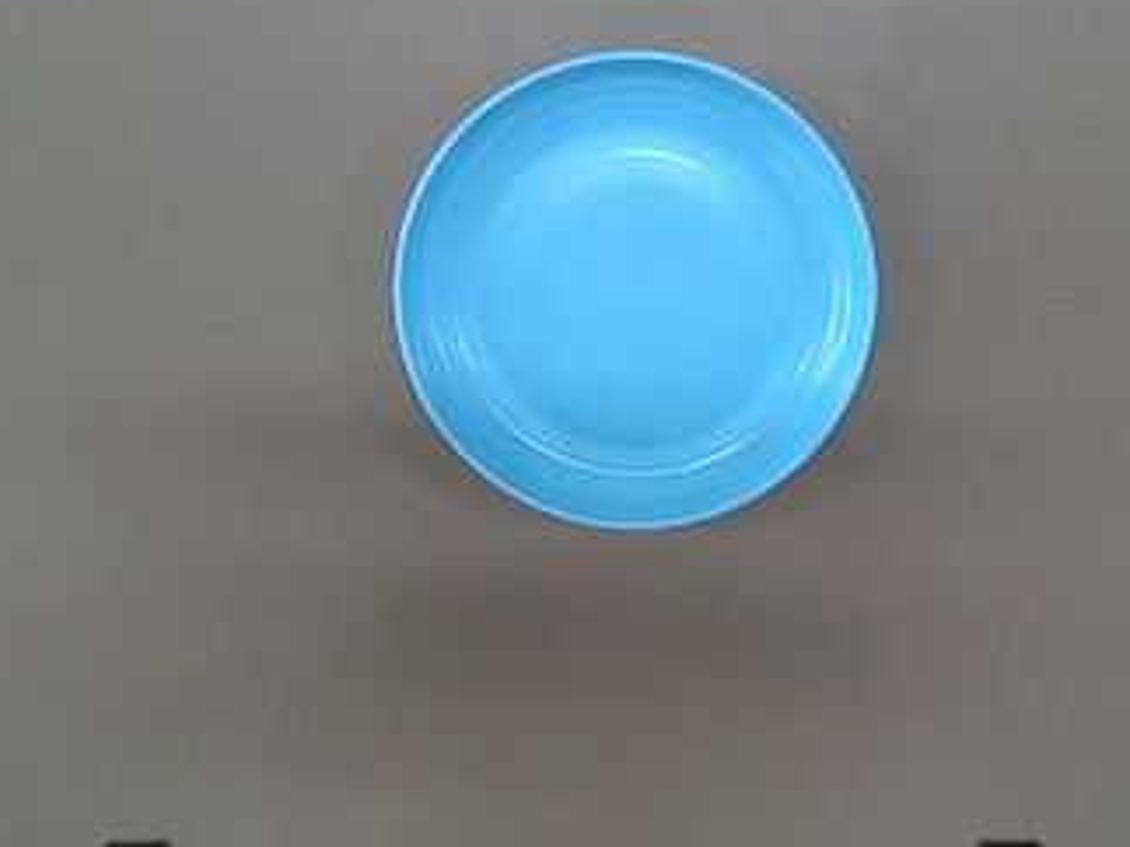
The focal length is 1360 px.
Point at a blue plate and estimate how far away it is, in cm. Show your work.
Position in the image: (634, 246)
Endpoints: (397, 290), (876, 290)
Size in the image = 876 − 397 = 479 px
Physical size ≈ 19.5 cm
Distance = focal length × physical size ÷ size in the image = 1360 × 19.5 ÷ 479 = 55.4 cm
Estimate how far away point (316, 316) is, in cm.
57.6
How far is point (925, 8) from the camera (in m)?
0.558
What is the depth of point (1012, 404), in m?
0.590
